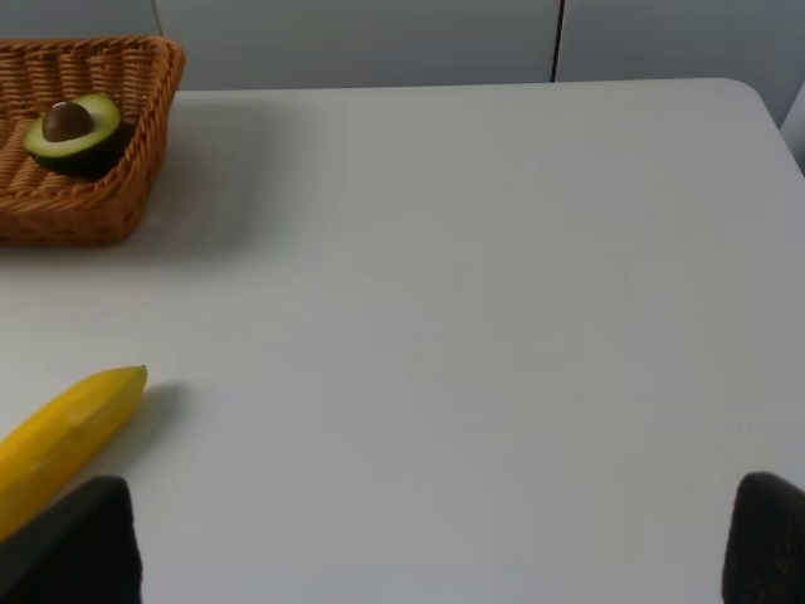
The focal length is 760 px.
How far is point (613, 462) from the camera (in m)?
0.411
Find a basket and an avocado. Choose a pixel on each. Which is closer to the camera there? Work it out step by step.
Basket: pixel (76, 208), depth ≈ 46.9 cm
Avocado: pixel (74, 132), depth ≈ 53.4 cm
Compare the depths: 46.9 < 53.4
Closer: basket
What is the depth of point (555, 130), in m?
0.611
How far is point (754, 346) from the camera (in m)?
0.461
